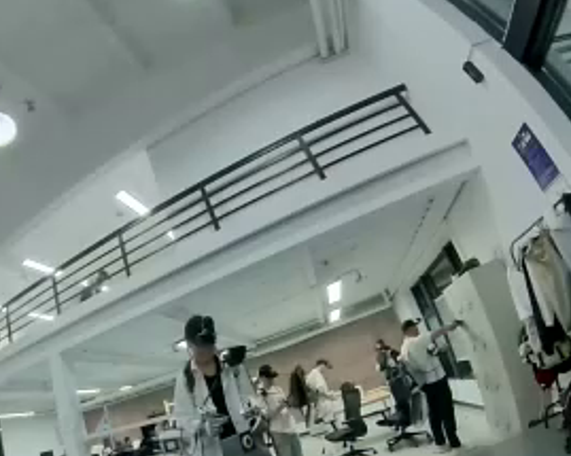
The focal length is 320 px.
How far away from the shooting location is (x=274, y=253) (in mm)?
3372

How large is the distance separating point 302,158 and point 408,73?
1582 mm

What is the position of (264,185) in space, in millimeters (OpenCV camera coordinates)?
(-237, -498, 3949)

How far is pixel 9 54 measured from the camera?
337.4 centimetres

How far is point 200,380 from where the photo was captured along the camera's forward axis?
1599 millimetres

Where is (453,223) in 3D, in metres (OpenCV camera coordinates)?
(2.231, -0.135, 4.492)

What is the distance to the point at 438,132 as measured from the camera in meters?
3.566

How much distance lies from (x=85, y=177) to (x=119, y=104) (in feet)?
4.281

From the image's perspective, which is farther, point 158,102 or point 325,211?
point 158,102

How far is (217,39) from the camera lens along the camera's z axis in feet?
16.191

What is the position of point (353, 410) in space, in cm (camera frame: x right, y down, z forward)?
(118.1, 263.5, 453.0)

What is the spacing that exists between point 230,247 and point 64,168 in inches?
134.67

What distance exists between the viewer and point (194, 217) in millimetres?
3825

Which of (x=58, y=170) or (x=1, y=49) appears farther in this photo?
(x=58, y=170)

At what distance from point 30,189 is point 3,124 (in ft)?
6.060

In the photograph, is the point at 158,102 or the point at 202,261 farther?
the point at 158,102

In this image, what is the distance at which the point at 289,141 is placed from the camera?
410.4 centimetres

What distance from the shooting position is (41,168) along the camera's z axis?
15.321 feet

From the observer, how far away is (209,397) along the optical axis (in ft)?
5.085

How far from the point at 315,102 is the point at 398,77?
41.37 inches

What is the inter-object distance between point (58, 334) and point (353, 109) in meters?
4.720
